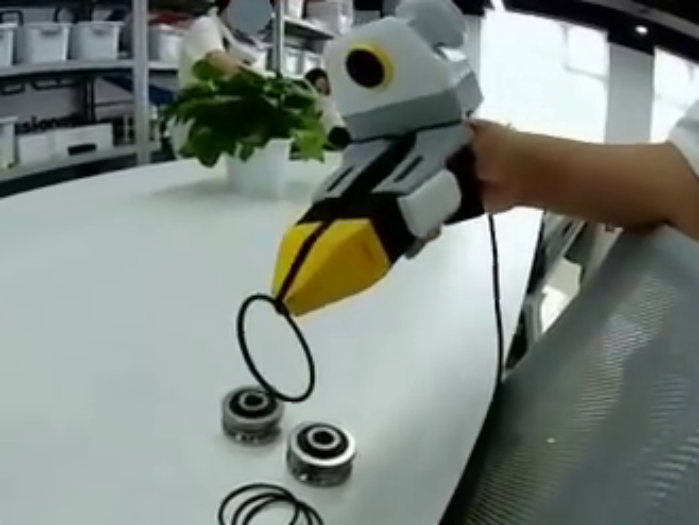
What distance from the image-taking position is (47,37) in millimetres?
1743

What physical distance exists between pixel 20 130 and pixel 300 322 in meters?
2.79

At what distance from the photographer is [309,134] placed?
90.8cm

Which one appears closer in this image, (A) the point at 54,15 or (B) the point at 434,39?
(B) the point at 434,39

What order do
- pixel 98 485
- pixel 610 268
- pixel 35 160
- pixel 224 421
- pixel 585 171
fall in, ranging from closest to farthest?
pixel 98 485
pixel 224 421
pixel 585 171
pixel 610 268
pixel 35 160

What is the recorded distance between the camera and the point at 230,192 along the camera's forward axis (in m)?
0.98

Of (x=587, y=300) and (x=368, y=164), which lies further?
(x=587, y=300)

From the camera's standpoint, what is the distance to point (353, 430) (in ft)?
0.96

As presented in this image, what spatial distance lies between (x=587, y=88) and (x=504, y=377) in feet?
19.23

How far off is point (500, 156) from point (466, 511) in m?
0.22

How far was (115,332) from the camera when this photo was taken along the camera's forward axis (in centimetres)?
37.0

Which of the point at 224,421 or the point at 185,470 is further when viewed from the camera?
the point at 224,421

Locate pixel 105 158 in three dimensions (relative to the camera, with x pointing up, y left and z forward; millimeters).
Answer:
(724, 1501, 2512)

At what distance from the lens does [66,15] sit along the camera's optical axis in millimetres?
2266

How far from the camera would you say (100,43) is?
6.720ft

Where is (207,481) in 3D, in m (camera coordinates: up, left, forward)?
(-0.126, 0.079, 0.227)

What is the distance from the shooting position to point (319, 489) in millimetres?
236

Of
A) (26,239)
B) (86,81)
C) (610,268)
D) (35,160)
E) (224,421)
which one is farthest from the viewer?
(86,81)

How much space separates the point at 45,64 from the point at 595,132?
5644 millimetres

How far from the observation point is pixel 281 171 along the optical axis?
3.289 feet

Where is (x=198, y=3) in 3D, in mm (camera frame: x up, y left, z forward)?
(1978, 970, 2812)

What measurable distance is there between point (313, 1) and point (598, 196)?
197.40 inches

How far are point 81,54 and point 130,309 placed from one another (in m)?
2.32
